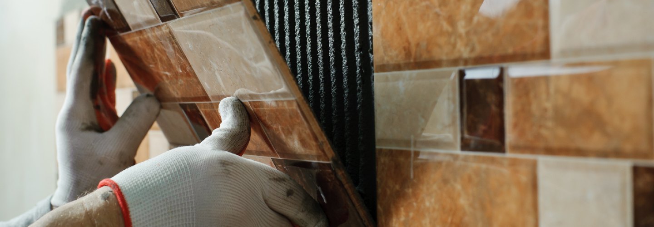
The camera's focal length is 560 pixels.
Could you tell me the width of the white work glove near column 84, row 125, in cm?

The real-world width of the white work glove near column 84, row 125 is close to 11 cm.

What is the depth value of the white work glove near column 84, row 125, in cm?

The camera sees the white work glove near column 84, row 125 at a depth of 61 cm.

